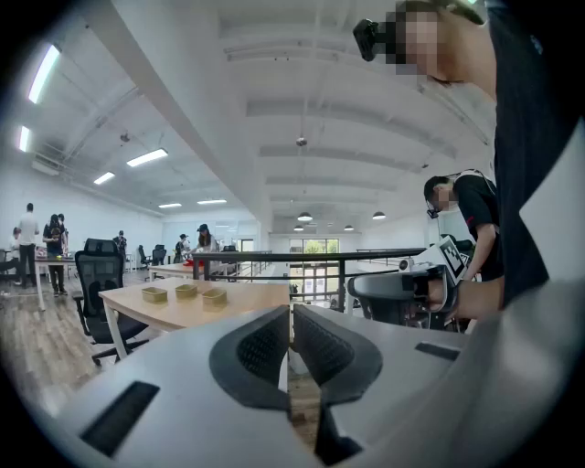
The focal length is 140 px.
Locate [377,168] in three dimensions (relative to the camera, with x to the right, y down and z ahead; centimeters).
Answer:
(288.4, -228.8, 401.4)

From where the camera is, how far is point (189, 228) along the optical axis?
5.677 m

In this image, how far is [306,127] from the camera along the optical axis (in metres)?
2.696

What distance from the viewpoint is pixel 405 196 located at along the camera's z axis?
4813 mm

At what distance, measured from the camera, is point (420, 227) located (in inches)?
177.75

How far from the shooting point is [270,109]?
82.88 inches

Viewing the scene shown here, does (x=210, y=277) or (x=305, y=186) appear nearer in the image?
(x=210, y=277)

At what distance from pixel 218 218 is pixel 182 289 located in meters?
6.016

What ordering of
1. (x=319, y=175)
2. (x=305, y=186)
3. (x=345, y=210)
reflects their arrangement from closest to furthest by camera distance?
1. (x=319, y=175)
2. (x=305, y=186)
3. (x=345, y=210)

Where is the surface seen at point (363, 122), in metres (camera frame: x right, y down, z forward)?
(1.489, -2.388, 2.227)

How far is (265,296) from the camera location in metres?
0.869

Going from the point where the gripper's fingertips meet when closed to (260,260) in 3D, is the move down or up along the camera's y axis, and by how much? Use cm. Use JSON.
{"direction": "down", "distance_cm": 19.5}

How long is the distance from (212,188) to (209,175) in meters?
0.761

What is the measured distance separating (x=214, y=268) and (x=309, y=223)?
18.252 feet

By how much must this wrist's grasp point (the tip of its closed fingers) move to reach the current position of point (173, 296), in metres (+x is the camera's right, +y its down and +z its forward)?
(-0.776, 0.341, 0.577)

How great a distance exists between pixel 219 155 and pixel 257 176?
2.671 m

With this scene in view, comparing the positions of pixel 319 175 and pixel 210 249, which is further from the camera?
pixel 319 175

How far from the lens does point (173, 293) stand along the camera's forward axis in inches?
28.45

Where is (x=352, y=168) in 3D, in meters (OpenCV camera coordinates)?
(2.015, -2.254, 4.167)

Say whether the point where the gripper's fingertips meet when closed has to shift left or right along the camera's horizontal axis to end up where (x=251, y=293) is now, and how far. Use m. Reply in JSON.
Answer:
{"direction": "left", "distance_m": 0.292}

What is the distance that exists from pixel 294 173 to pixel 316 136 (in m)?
1.691

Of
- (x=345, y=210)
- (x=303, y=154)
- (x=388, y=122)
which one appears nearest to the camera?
(x=388, y=122)

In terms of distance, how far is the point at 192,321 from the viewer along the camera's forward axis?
466 millimetres

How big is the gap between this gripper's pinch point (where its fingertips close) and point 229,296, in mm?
904

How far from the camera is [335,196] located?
19.434ft

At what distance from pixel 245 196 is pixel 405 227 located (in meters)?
6.349

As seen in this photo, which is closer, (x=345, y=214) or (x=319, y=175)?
(x=319, y=175)
